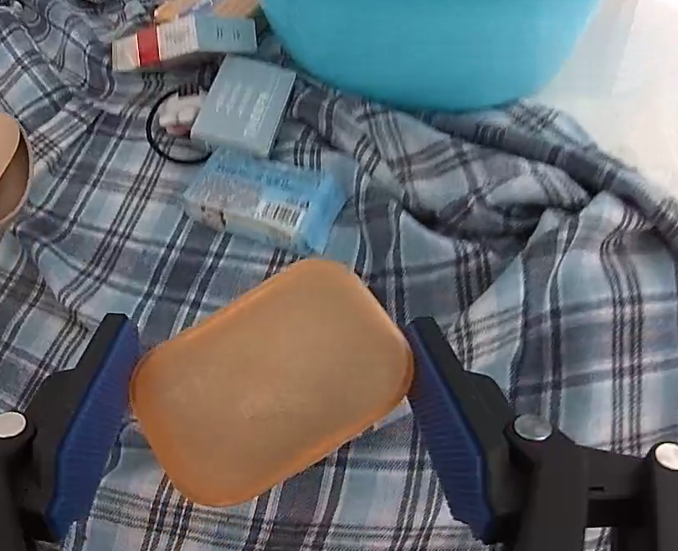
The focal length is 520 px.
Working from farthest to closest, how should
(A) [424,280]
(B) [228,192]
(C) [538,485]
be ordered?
(B) [228,192] > (A) [424,280] > (C) [538,485]

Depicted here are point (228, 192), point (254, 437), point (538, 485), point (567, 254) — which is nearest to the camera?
point (538, 485)

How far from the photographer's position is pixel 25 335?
24.9 cm

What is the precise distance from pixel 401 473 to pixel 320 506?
3.6 cm

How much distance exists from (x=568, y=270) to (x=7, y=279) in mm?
310

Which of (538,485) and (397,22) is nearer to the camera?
(538,485)

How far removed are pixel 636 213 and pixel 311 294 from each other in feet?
0.615

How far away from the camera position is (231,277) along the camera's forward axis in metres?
0.262

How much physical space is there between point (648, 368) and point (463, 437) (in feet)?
0.560

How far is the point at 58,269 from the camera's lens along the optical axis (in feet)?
0.840

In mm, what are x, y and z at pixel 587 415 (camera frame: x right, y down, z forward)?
(108, 63, 199)

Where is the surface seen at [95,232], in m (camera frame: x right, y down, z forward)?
(-0.145, -0.023, 0.283)

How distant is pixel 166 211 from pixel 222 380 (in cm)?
20.1

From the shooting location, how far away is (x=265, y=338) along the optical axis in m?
0.113

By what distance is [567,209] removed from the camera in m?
0.231

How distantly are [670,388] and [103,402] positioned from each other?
0.230m

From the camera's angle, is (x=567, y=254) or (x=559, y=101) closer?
(x=567, y=254)

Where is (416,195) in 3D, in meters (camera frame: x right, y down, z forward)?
(0.038, -0.038, 0.250)

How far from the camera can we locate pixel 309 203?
0.840 feet

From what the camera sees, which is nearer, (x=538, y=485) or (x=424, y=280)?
(x=538, y=485)

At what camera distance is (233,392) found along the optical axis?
0.109 meters

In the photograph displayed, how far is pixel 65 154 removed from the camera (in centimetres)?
31.2

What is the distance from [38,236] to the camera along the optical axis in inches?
10.49
